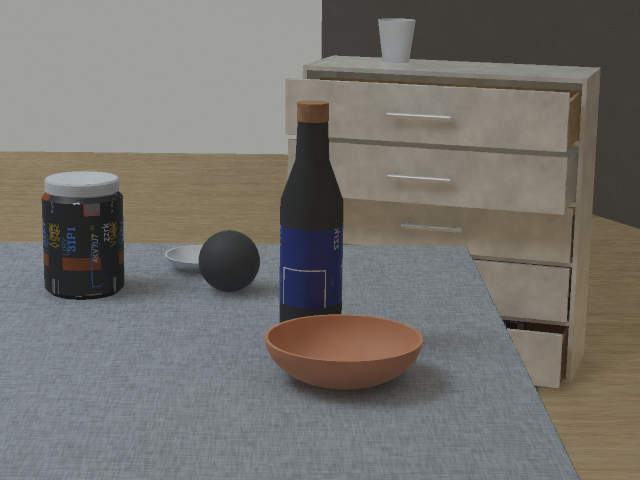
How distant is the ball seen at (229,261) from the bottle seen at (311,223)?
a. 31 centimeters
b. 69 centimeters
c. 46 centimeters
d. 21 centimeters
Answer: d. 21 centimeters
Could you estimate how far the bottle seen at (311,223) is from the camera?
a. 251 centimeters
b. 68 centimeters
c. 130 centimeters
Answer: c. 130 centimeters
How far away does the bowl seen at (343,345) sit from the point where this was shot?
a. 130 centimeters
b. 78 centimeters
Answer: a. 130 centimeters
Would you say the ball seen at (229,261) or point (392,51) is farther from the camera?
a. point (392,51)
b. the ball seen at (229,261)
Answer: a. point (392,51)
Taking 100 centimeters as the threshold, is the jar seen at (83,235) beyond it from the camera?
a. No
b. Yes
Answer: b. Yes
